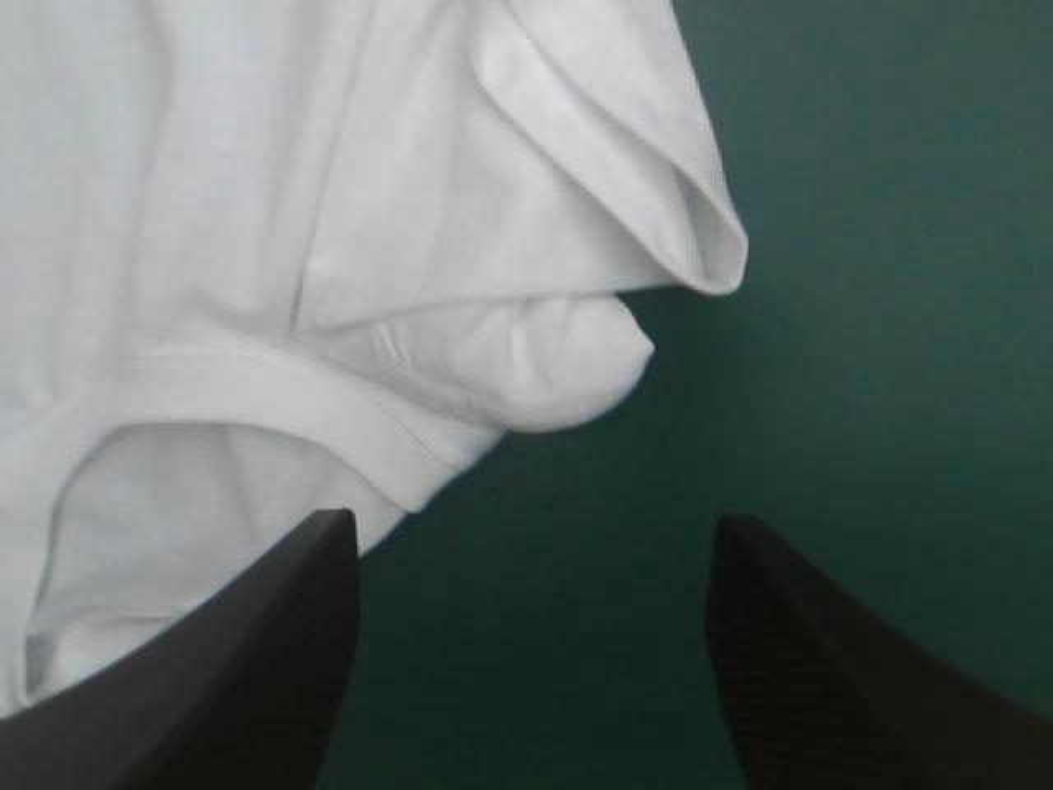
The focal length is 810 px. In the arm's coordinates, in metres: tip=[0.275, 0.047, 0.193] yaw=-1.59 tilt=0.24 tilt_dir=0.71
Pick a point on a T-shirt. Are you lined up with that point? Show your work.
T-shirt: pixel (543, 361)
Where the gripper would land: (592, 395)
Gap right in the picture ≈ -0.015 m
Gap up in the picture ≈ 0.010 m
Picture right, in the arm's axes = (cos(yaw), sin(yaw)) = (cos(-1.59), sin(-1.59)) = (-0.019, -1.000)
Picture up, in the arm's axes = (-sin(yaw), cos(yaw)) = (1.000, -0.019)
Move = gap right × picture right + gap up × picture up = -0.015 × (-0.019, -1.000) + 0.010 × (1.000, -0.019) = (0.010, 0.015) m
Target = tip + move = (0.275, 0.047) + (0.010, 0.015) = (0.285, 0.062) m
Distance to move = √(0.010² + 0.015²) = 0.018 m
Lined up (within 0.02 m)? 0.018 < 0.02, so yes
